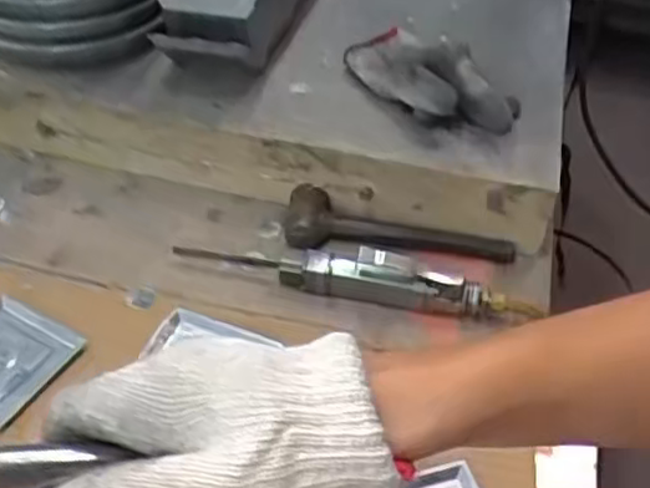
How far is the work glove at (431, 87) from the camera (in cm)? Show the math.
Opposite edges: (344, 60), (518, 103)
True size parallel to the image plane ≈ 16.0 cm
Size in pixels = √((518 − 344)² + (103 − 60)²) = 179 px
Focal length ≈ 780 px
Distance from the camera = focal length × true size ÷ size in pixels = 780 × 16.0 ÷ 179 = 69.7 cm
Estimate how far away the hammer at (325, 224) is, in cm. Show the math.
Opposite edges: (290, 197), (514, 260)
True size parallel to the image plane ≈ 19.5 cm
Size in pixels = √((514 − 290)² + (260 − 197)²) = 233 px
Distance from the camera = focal length × true size ÷ size in pixels = 780 × 19.5 ÷ 233 = 65.3 cm
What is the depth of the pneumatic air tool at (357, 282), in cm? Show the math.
Opposite edges: (172, 247), (543, 313)
True size parallel to the image plane ≈ 29.7 cm
Size in pixels = √((543 − 172)² + (313 − 247)²) = 377 px
Distance from the camera = focal length × true size ÷ size in pixels = 780 × 29.7 ÷ 377 = 61.4 cm
